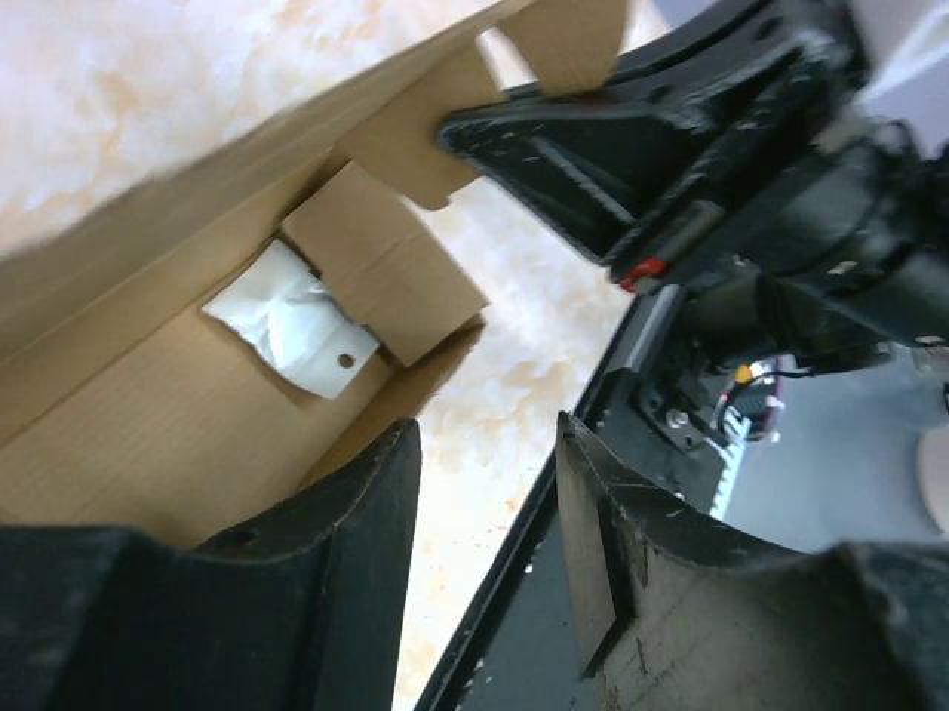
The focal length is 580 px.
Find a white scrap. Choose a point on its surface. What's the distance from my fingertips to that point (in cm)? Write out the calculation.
Where the fingertips would meet: at (485, 431), depth ≈ 14.9 cm
White scrap: at (297, 319), depth ≈ 25.9 cm
Forward = object depth - fingertip depth = 25.9 - 14.9 = 11.0 cm
Right of the fingertips ≈ -8.4 cm
Down from the fingertips ≈ -3.6 cm
Distance = √(forward² + right² + down²) = √(11.0² + (-8.4)² + (-3.6)²) = 14.3 cm
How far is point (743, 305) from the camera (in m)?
0.38
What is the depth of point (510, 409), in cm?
33.2
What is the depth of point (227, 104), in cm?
27.4
